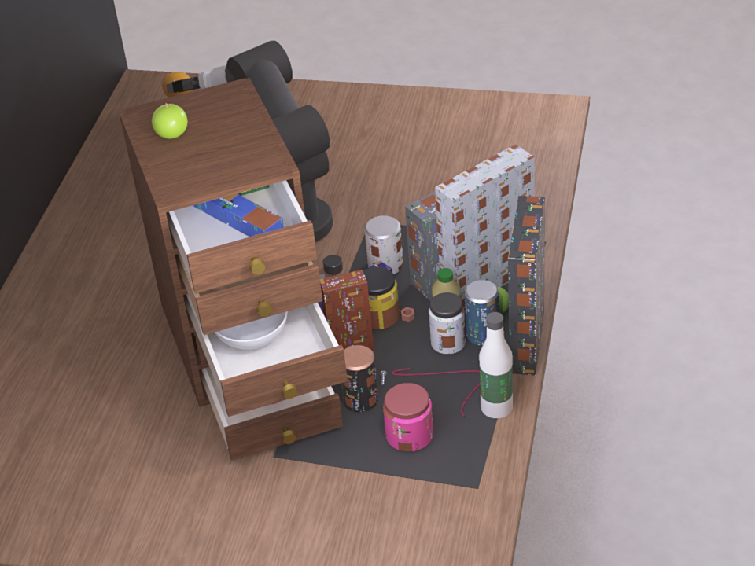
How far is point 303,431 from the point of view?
2803 mm

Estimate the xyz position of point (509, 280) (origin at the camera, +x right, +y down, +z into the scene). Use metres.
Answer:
(0.241, -0.005, 2.762)

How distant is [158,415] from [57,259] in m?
0.554

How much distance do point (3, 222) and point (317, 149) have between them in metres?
0.689

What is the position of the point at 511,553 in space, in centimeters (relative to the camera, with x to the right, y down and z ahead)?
(23.1, 46.5, 260.3)

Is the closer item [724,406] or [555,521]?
[555,521]

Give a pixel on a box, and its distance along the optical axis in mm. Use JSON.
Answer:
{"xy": [526, 284], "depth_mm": 2761}

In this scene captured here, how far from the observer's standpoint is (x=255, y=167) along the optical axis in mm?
2656

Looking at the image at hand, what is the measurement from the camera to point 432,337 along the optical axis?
9.729ft

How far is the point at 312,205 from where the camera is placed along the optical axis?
3.236 meters

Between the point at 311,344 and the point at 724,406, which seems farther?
the point at 724,406

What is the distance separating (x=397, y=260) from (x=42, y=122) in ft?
2.855

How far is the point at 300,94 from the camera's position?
12.087 ft

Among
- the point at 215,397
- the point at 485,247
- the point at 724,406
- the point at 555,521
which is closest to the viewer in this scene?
the point at 215,397

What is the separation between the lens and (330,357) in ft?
8.525

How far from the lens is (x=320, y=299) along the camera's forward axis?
8.737 ft

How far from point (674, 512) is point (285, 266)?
1.491m

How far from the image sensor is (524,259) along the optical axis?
2.723 meters
